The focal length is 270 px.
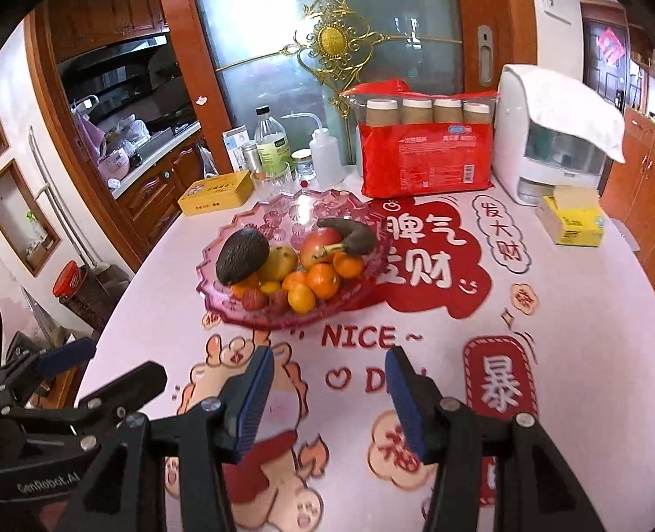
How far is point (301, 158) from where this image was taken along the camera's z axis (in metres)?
0.59

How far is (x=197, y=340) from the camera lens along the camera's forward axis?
0.36 meters

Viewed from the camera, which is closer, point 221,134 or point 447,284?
point 447,284

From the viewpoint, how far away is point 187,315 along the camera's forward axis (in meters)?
0.39

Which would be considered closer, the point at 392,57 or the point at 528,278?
the point at 528,278

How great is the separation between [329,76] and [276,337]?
579mm

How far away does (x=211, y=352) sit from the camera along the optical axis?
13.28 inches

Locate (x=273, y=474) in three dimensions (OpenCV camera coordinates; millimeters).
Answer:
(-58, 220, 218)

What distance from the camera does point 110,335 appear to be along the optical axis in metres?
0.39

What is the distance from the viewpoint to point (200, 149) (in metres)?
1.65

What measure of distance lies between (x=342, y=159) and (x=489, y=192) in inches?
15.15

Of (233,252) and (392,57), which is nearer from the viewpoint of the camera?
(233,252)

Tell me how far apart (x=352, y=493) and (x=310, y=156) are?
0.62 m

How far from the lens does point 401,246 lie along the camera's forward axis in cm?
42.2

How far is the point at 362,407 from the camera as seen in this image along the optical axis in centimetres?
26.2

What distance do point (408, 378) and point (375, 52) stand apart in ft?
2.13

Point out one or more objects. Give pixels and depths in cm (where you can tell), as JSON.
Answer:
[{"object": "pink glass fruit bowl", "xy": [209, 278]}, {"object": "yellow pear", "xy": [278, 263], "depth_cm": 36.2}, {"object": "blackened banana", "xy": [350, 233], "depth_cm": 32.9}, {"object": "dark avocado", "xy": [243, 255], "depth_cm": 30.9}]

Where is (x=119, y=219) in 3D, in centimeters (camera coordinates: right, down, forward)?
(-98.8, -23.7, 98.9)
